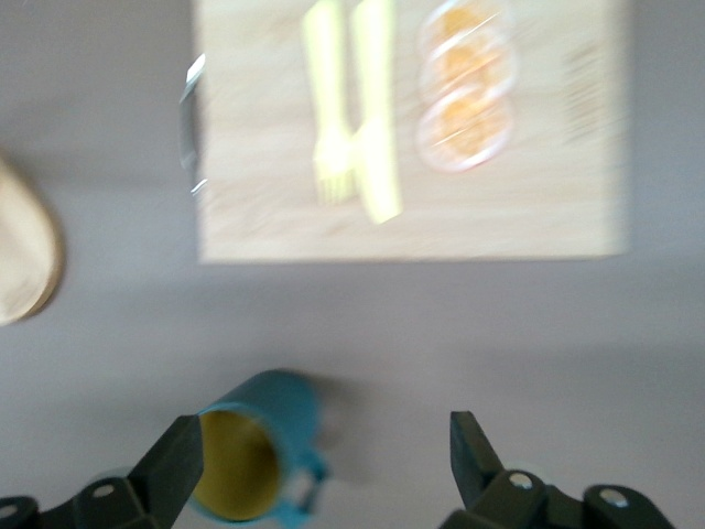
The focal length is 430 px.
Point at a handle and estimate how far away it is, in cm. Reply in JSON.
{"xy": [190, 109], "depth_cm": 37.0}
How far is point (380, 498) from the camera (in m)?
0.362
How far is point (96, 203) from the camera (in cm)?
40.0
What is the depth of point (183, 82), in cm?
37.6
